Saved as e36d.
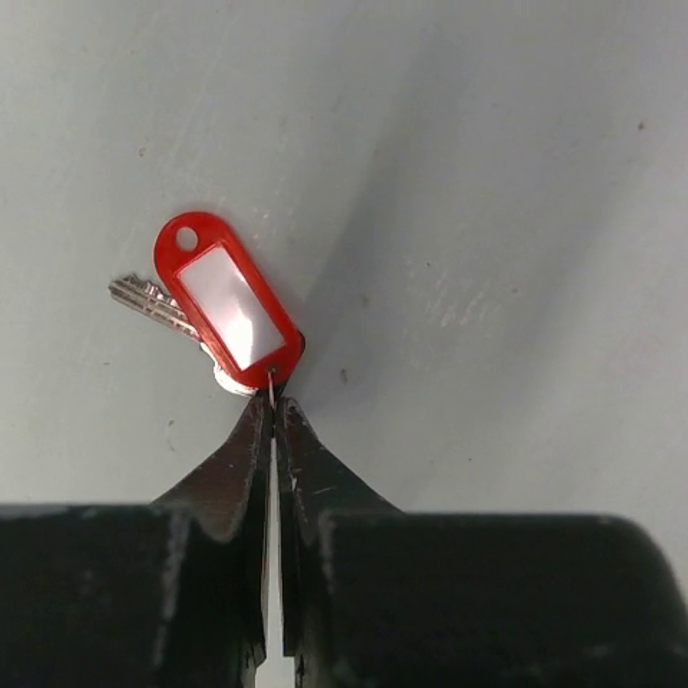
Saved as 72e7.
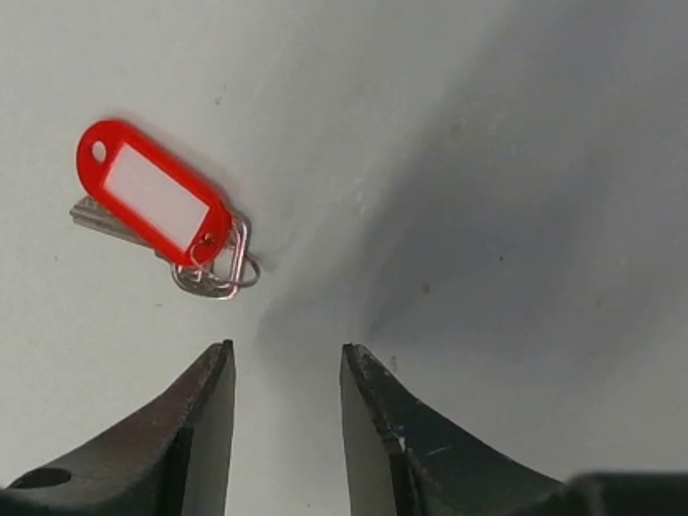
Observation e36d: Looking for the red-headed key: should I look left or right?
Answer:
Left
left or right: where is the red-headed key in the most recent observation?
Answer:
Left
